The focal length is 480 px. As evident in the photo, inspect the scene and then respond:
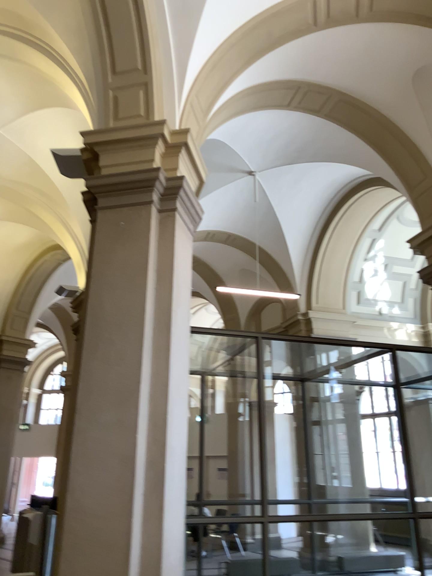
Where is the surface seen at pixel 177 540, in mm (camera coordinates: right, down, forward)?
(-301, 1946, 3662)

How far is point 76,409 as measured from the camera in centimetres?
386

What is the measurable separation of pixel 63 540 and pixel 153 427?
1.02m

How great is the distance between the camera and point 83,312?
4211 mm

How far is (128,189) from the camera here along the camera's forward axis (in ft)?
14.7

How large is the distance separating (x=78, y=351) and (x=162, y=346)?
0.71m

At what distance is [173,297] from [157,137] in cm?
158

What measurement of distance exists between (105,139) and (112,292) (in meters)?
1.57

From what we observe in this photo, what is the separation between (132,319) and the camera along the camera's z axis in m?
4.02

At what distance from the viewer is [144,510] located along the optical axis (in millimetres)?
3586

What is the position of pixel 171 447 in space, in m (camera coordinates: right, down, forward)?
(-0.37, 1.28, 3.80)

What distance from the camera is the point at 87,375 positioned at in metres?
3.95

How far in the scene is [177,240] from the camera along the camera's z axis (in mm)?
4594

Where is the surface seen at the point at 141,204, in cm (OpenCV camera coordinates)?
(-70, -76, 445)

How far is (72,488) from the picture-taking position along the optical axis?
143 inches

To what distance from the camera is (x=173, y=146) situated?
4.68 meters
